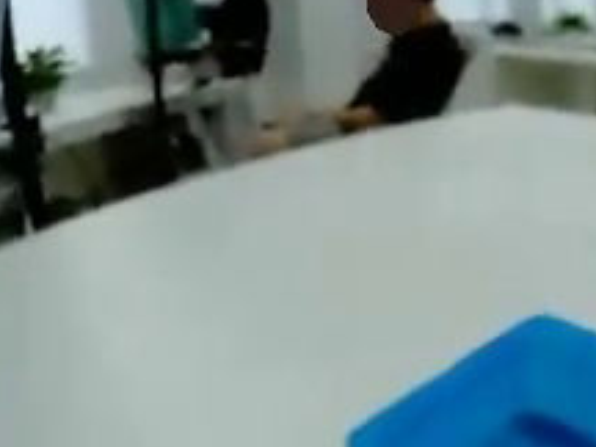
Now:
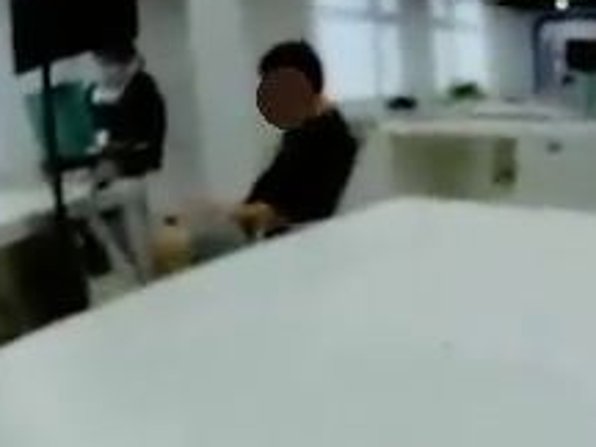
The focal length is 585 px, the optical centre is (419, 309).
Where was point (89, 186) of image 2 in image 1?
[189, 83]
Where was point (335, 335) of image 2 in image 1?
[448, 210]
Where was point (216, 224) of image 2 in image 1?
[317, 127]
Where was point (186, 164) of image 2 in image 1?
[287, 72]
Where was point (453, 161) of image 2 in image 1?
[560, 88]
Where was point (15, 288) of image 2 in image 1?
[107, 178]
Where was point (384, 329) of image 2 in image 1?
[499, 210]
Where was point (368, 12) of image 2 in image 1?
out of view
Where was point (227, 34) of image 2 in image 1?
out of view
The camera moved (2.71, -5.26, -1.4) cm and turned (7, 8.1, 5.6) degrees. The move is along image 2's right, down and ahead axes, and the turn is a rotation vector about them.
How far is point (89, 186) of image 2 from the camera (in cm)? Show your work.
Same point in image 1: (189, 83)
Lens distortion: too large to triangulate
Depth by eye ≈ 191.3 cm
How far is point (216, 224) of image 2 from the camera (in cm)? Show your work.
Same point in image 1: (317, 127)
Lens distortion: too large to triangulate
Depth by eye ≈ 201.1 cm
